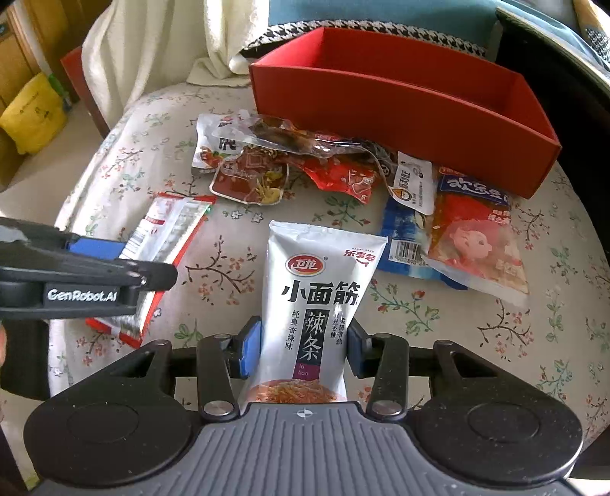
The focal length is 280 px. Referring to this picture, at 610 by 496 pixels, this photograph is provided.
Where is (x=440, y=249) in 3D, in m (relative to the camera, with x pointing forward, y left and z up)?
(0.160, -0.083, 0.005)

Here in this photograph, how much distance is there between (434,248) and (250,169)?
0.152 metres

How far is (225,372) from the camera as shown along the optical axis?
72 mm

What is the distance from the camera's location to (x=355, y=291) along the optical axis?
0.133m

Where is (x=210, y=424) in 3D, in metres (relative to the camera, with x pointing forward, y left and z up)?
(0.051, 0.020, -0.035)

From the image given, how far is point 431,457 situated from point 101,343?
0.751ft

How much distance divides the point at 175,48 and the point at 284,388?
0.464 metres

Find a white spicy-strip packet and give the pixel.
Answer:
(317, 290)

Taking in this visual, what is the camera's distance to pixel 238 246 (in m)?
0.204

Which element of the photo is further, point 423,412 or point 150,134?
point 150,134

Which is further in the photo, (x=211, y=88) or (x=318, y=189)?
(x=211, y=88)

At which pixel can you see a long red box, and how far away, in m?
(400, 110), 0.198 m

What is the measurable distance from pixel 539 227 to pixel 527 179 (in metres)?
0.048

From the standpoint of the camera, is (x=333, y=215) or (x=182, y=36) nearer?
(x=333, y=215)

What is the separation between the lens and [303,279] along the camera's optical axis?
13.9 centimetres

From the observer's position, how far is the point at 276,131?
0.608ft

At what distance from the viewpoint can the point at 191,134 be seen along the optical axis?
0.906ft

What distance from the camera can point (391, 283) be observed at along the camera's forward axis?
0.609 ft

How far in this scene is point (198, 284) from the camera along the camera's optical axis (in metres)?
0.193
